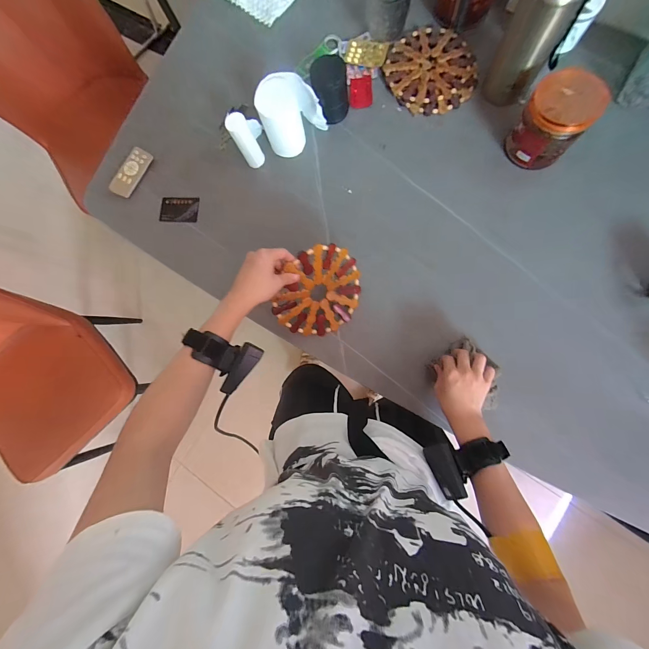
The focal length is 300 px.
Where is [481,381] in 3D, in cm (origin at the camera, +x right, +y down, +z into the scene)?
(22.9, 8.3, 43.2)

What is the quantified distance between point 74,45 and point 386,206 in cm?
106.0

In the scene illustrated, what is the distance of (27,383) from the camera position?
0.89 metres

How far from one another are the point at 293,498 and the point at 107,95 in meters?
1.31

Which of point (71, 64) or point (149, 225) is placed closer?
point (149, 225)

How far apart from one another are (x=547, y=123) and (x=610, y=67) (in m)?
0.24

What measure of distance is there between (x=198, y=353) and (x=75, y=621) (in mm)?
229

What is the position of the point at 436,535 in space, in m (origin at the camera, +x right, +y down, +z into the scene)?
(0.085, 0.160, 0.224)

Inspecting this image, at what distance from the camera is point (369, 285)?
0.55 m

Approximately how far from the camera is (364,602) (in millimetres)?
172

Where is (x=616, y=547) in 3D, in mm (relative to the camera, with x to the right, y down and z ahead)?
(1222, 935, 1238)

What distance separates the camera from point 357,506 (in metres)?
0.24

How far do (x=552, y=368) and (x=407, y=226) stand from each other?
448 mm

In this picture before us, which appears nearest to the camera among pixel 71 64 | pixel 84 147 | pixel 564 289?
pixel 564 289

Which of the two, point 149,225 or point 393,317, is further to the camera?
point 149,225

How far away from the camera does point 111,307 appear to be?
1.35 metres

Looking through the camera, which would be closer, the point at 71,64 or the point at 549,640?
the point at 549,640

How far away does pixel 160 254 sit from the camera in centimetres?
60.7

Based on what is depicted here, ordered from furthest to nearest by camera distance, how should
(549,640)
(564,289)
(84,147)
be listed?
(84,147) → (564,289) → (549,640)

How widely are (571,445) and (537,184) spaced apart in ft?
1.82

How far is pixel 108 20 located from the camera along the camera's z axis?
0.84 metres

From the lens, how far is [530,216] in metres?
0.63

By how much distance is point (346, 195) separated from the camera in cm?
56.2
